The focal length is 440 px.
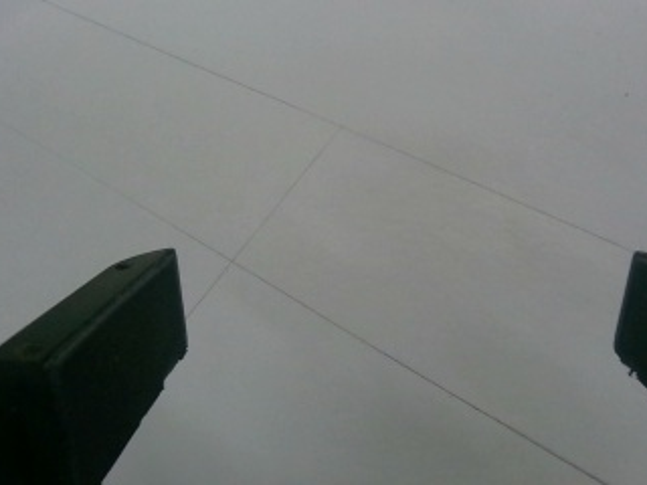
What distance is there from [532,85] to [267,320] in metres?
0.187

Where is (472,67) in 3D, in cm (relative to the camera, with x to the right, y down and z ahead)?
(8.5, -10.0, 24.4)

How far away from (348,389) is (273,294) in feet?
0.176

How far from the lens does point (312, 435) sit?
0.171 meters

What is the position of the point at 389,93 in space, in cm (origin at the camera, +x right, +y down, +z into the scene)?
(3.7, -8.4, 24.5)

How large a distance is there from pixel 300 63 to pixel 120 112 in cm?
11.0

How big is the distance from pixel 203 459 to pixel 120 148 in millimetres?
173

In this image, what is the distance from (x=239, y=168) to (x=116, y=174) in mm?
69

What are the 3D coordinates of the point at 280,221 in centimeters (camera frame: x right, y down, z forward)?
(-2.1, -1.0, 21.7)

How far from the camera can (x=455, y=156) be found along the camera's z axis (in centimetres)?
21.8

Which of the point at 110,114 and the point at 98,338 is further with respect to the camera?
the point at 110,114

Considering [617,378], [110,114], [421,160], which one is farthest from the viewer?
[110,114]

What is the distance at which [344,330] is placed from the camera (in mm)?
187

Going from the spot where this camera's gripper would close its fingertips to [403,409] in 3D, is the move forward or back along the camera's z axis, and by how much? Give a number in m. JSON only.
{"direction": "forward", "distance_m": 0.058}

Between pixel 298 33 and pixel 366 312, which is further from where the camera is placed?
pixel 298 33

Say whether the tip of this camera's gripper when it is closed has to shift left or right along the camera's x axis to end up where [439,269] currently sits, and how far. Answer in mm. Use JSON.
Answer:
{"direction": "right", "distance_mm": 34}

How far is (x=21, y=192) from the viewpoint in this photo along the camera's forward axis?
25.1 cm

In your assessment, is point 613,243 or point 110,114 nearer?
point 613,243

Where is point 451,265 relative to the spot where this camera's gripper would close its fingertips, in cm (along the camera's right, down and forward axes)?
(4.0, 0.4, 8.1)

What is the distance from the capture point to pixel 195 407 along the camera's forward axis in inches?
7.20

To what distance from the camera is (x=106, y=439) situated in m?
0.066

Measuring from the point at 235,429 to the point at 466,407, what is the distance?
9.1 centimetres

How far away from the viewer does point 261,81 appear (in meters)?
0.264

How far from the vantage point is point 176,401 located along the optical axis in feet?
0.608

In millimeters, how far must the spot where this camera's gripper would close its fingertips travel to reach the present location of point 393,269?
86

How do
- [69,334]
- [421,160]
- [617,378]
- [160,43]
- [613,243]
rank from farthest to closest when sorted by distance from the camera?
[160,43]
[421,160]
[613,243]
[617,378]
[69,334]

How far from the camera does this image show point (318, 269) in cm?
20.2
